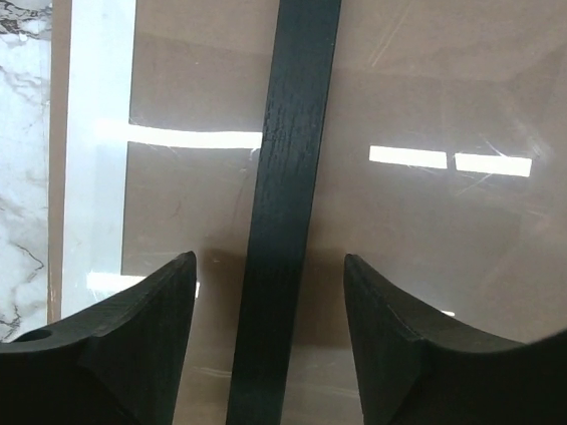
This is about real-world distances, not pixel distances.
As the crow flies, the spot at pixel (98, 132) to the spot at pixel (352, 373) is 6in.
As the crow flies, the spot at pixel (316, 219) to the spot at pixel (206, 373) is 3in.
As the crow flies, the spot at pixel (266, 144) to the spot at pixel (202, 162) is 1in.
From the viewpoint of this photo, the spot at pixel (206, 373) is 7in away.
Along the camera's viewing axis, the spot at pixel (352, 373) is 6in out.
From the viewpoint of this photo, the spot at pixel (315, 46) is 6in away.
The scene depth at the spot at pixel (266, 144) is 6in.
